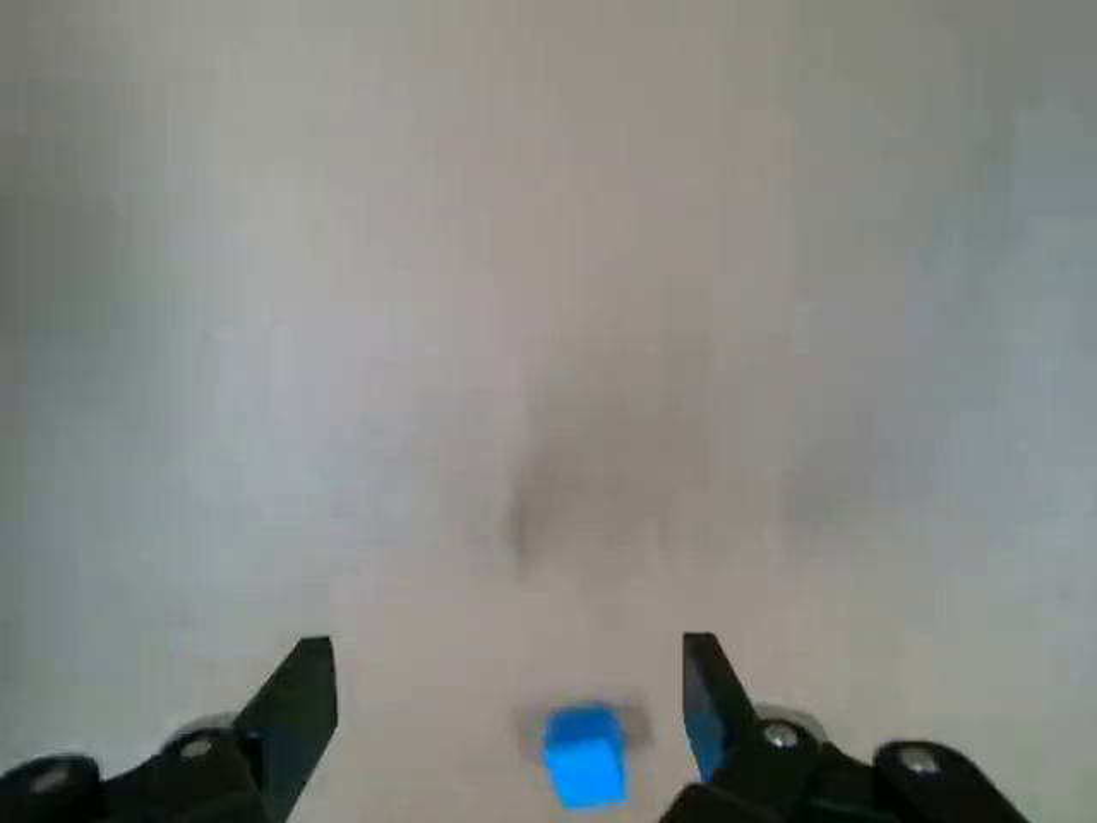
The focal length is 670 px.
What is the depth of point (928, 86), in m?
0.177
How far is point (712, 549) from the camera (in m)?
0.207
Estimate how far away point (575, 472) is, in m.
0.206
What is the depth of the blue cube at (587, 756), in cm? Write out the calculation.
Actual size ≈ 2.5 cm
Endpoints: (544, 763), (623, 752)
Size in pixels = √((623 − 544)² + (763 − 752)²) = 80 px
Depth = focal length × actual size / size in pixels = 670 × 2.5 / 80 = 20.9 cm
